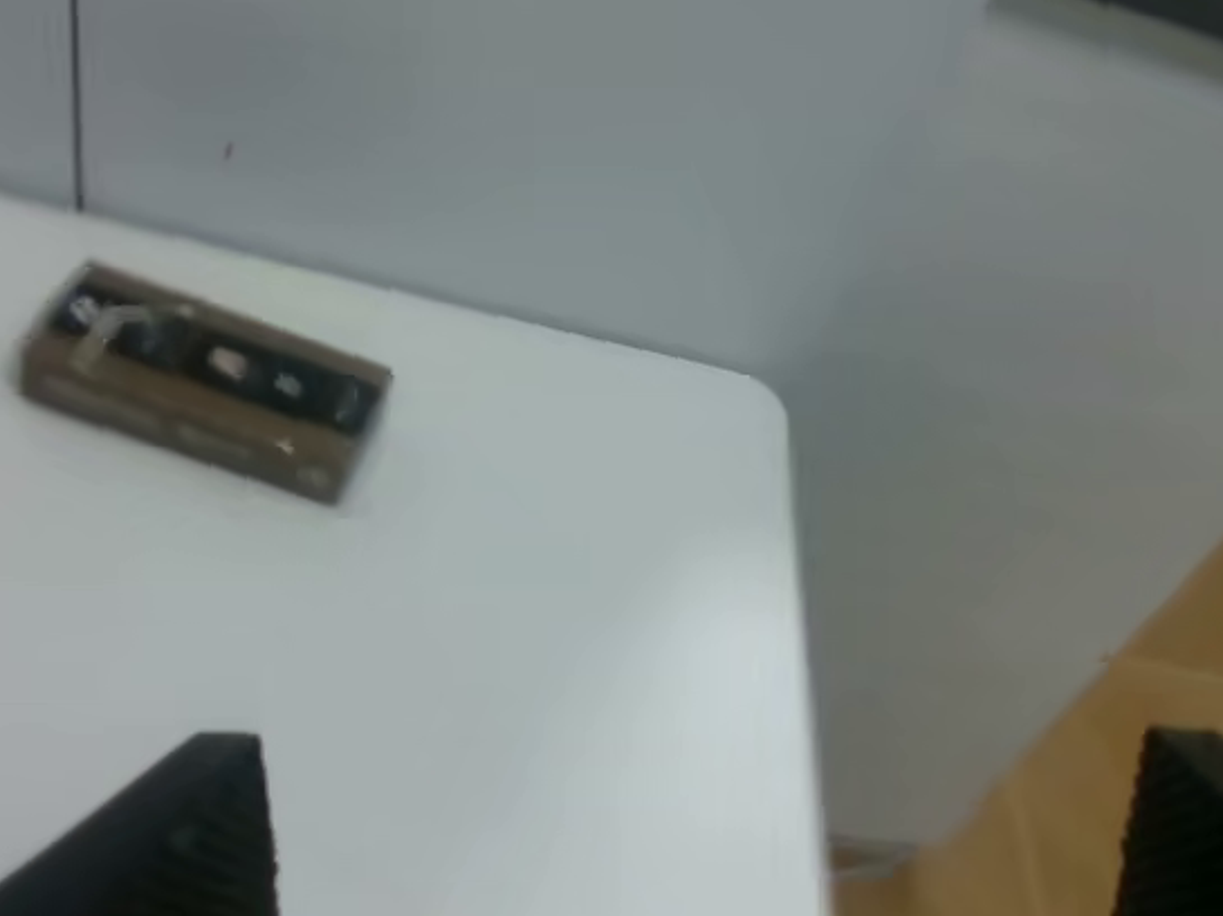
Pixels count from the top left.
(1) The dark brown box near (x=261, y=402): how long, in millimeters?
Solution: 156 millimeters
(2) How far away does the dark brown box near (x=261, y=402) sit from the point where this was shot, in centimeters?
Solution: 63.2 centimeters
